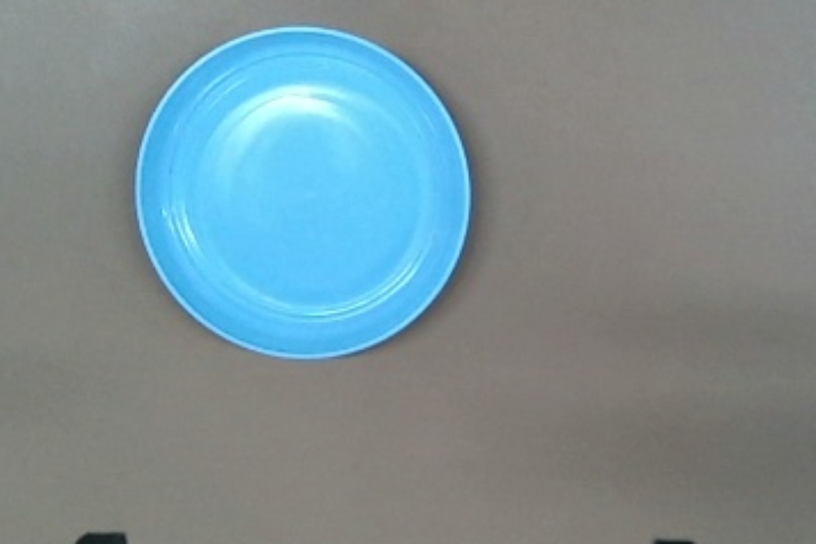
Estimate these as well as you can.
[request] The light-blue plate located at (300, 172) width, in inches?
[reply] 7.8
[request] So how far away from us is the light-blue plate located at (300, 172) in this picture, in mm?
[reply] 542
